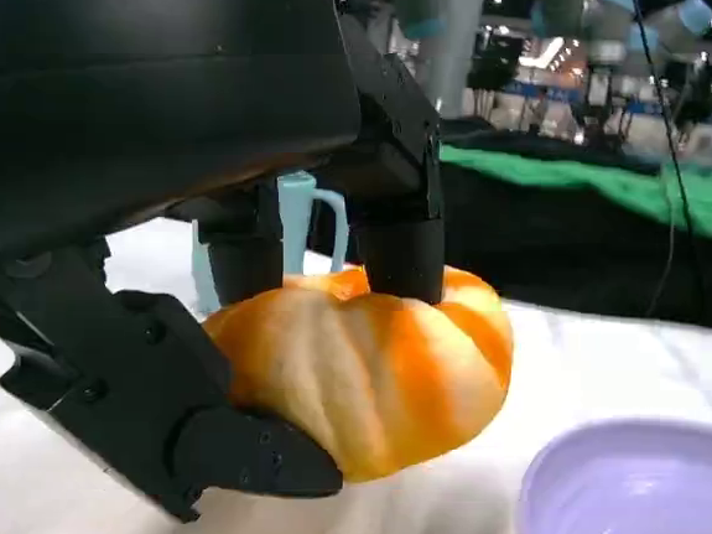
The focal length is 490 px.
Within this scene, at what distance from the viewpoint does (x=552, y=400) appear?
0.286m

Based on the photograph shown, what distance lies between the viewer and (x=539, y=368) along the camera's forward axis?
325mm

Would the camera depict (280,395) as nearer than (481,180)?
Yes

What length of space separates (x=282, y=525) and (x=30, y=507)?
0.288 ft

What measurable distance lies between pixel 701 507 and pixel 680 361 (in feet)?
0.654

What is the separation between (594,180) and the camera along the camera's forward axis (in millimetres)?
608

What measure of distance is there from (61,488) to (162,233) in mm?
344

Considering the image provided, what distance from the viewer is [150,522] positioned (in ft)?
0.561

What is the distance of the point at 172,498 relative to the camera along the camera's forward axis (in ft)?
0.271

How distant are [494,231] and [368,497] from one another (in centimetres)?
47.8

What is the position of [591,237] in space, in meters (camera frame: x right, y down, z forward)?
(0.293, -0.037, 0.597)

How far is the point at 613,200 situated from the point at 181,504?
625 mm

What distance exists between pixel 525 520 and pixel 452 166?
51.4 centimetres

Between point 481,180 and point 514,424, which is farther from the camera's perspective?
point 481,180

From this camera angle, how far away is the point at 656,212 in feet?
1.888

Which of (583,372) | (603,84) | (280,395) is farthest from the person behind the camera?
(603,84)

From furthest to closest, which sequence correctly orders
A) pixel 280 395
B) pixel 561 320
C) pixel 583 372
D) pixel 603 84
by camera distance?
1. pixel 603 84
2. pixel 561 320
3. pixel 583 372
4. pixel 280 395

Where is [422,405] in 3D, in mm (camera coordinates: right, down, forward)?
(16, 33, 116)

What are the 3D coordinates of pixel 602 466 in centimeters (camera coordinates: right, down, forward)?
(10.7, 8.7, 20.6)

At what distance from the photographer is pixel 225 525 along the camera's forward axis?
0.174 metres

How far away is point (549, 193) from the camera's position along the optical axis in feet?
1.978

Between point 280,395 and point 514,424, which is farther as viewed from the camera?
point 514,424

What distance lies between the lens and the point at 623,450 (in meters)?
0.213
